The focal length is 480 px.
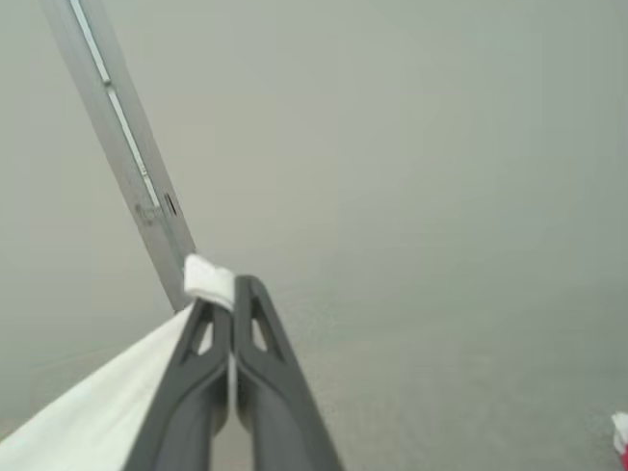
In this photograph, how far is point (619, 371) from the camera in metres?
0.326

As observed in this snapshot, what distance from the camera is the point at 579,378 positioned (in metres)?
0.327

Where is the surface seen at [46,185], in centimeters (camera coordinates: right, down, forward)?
(-40.7, -7.9, 67.1)

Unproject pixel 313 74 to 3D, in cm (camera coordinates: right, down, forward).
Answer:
(-0.3, -21.8, 67.0)

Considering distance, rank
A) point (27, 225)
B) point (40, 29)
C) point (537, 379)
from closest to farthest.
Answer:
point (537, 379) < point (40, 29) < point (27, 225)

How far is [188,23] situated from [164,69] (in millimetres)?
68

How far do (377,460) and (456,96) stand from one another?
54.0 centimetres

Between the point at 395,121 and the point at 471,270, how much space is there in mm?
264

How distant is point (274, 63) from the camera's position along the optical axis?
65.9 centimetres

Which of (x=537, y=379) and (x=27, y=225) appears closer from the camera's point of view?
(x=537, y=379)

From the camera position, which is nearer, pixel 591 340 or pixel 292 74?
pixel 591 340

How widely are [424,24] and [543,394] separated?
0.505m

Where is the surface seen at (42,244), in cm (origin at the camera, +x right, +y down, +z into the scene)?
(-43.4, 1.3, 70.0)

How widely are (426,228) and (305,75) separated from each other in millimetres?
289

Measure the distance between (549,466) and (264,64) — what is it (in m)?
0.558

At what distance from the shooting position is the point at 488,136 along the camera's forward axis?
0.725 meters

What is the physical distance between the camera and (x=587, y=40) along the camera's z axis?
2.275 ft

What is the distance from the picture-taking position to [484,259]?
791 mm

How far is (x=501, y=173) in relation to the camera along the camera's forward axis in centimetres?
74.6

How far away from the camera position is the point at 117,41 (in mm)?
624

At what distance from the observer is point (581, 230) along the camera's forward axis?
78.9 cm

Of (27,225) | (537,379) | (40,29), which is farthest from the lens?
(27,225)

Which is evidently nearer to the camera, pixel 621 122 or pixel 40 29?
pixel 40 29
